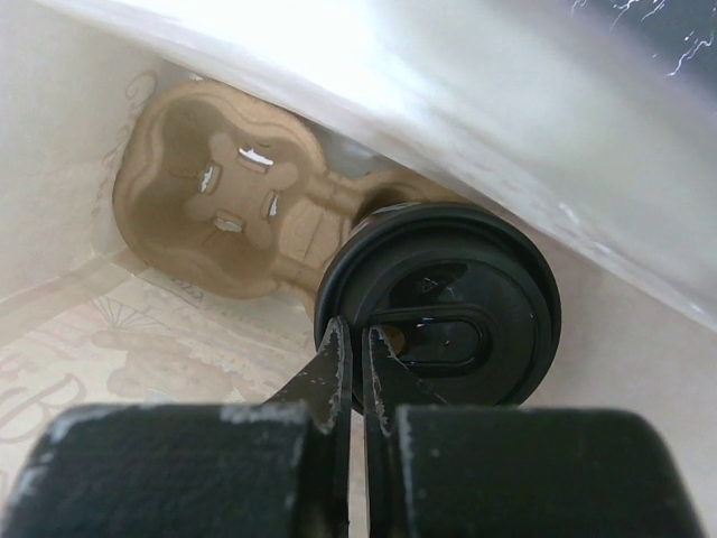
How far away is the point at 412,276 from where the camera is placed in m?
0.145

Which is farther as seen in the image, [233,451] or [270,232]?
[270,232]

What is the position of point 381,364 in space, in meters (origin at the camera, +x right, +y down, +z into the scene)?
(0.004, 0.021, 0.102)

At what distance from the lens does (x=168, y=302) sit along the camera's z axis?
242 millimetres

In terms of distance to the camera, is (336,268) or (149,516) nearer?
(149,516)

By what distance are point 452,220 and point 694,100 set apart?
0.215m

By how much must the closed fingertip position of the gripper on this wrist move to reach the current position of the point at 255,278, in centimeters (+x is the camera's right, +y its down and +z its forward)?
(-6.4, -1.6, 12.0)

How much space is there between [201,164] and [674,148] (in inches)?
10.93

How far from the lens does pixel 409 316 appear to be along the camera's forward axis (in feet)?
0.465

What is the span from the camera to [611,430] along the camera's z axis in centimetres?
3.3

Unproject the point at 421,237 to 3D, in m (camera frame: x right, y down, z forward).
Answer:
(0.019, -0.012, 0.145)

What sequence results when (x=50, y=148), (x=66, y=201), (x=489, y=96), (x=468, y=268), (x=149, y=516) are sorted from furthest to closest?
(x=489, y=96) → (x=66, y=201) → (x=50, y=148) → (x=468, y=268) → (x=149, y=516)

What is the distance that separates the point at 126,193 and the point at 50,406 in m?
0.121

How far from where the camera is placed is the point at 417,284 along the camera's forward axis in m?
0.146

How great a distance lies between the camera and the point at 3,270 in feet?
0.578

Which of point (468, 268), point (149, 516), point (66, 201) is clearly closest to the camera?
point (149, 516)

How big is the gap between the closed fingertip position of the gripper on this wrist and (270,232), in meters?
0.147

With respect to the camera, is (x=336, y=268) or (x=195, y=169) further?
(x=195, y=169)

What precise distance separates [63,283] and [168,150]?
85mm

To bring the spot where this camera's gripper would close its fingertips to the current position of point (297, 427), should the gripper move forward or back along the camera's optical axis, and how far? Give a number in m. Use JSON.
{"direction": "back", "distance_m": 0.114}

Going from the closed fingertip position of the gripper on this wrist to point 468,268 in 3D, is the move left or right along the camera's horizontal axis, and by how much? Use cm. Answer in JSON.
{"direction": "right", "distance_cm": 3.6}

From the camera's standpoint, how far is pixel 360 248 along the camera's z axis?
147 mm

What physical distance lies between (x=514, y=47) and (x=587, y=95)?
0.160ft

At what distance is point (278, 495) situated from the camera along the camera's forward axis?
3.1 centimetres

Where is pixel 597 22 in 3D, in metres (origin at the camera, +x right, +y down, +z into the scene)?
(0.134, -0.143, 0.247)

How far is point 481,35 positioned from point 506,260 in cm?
16.0

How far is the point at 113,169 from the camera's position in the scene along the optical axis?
0.225 m
